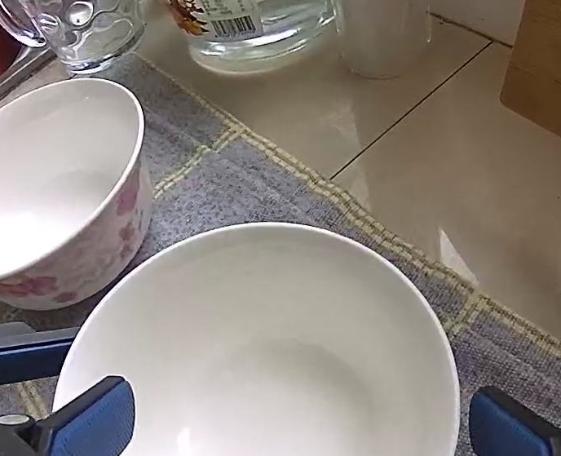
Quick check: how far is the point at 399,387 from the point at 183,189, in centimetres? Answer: ~16.3 cm
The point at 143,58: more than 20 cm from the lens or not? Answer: yes
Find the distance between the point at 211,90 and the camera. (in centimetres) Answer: ~32.0 cm
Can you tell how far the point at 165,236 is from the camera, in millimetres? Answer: ~266 mm
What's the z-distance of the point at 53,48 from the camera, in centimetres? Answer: ~35.9 cm
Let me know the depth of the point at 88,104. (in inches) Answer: ~10.3 in
